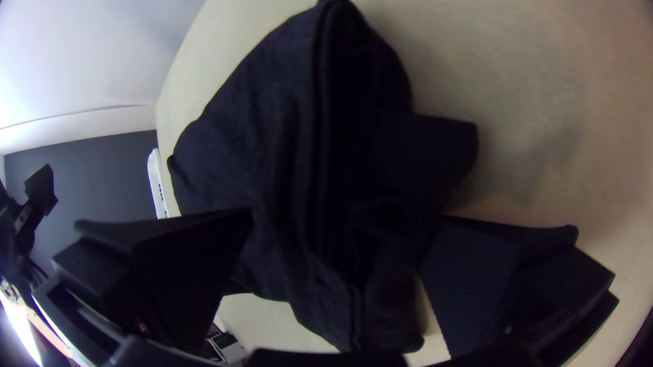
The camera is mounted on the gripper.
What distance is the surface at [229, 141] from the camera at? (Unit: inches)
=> 4.8
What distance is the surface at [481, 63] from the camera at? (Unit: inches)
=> 2.7
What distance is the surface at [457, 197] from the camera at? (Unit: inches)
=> 3.6
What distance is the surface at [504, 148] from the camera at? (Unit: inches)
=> 2.9
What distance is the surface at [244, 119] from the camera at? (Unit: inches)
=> 4.4
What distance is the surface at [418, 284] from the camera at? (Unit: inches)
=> 4.1
